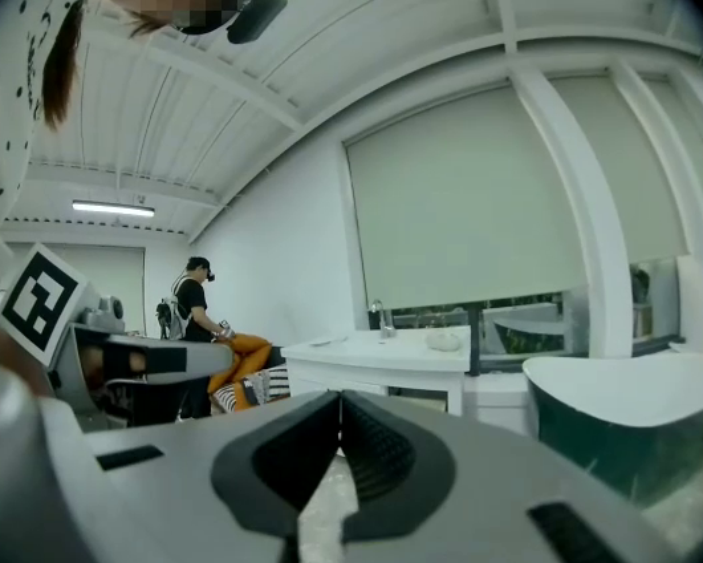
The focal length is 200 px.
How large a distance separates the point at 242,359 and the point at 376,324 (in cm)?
128.9

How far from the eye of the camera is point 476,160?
3.695 ft

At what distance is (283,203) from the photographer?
1900 millimetres

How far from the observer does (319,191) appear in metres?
1.642

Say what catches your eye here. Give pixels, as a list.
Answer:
- tub [639, 449]

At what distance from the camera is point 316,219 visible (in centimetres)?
164.5

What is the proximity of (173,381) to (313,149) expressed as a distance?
2.087 meters

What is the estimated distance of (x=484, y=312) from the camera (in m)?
1.687

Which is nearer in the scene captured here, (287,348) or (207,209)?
(287,348)

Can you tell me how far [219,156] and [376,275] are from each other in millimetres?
2211

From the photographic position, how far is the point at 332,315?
5.026 ft

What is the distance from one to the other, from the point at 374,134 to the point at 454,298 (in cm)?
150.5

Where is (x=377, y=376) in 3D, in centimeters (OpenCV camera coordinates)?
(11.5, 41.5, 82.0)

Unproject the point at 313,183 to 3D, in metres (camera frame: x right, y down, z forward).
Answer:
(-0.334, -0.879, 1.679)

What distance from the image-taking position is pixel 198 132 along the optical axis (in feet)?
4.640

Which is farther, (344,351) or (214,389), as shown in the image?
(214,389)

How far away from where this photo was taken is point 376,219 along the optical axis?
5.038 feet

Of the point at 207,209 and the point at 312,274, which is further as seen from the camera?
the point at 207,209
